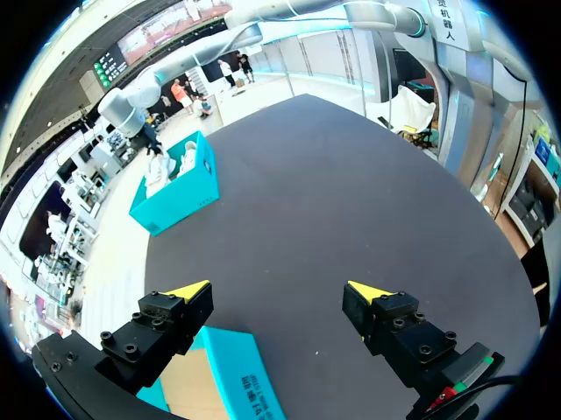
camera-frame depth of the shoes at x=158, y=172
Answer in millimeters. 547
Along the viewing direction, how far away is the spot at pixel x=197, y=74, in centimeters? 508.8
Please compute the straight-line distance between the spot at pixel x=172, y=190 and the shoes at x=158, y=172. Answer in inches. 6.1
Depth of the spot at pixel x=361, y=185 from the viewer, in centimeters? 43.2
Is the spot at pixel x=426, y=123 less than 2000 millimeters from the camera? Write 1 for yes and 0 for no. 1
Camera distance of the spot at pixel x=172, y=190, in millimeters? 478
